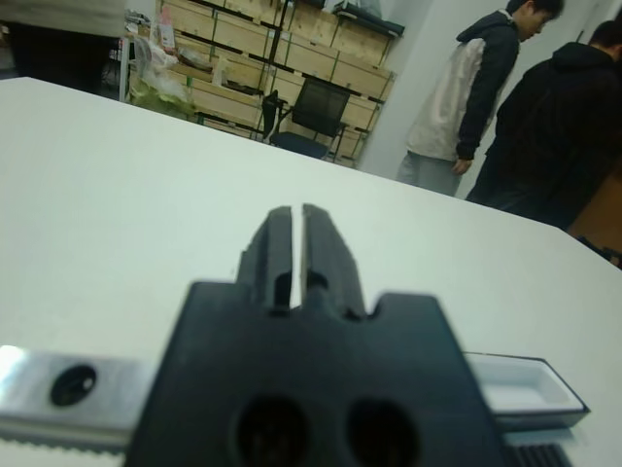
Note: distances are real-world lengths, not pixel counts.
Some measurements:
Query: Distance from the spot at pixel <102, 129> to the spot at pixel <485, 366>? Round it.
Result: approx 59 cm
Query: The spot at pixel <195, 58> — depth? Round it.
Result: 252 cm from the camera.
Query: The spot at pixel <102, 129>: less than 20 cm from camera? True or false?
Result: False
